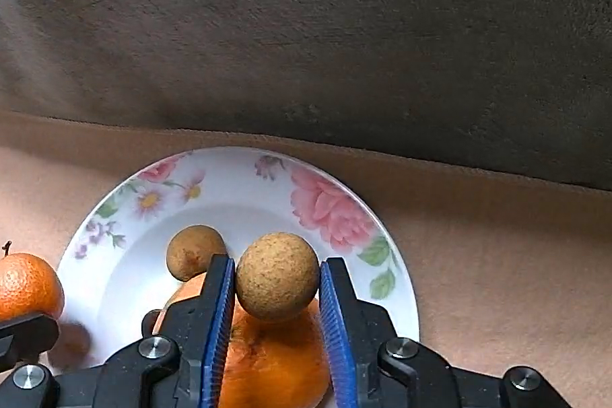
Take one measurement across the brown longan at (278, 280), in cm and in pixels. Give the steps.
Real size ~ 2.6 cm
Opposite edges: (278, 232), (278, 322)
Size in pixels = 322 - 232 = 90 px
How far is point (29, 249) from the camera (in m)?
0.24
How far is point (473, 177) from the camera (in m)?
0.17
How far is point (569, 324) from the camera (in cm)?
14.0
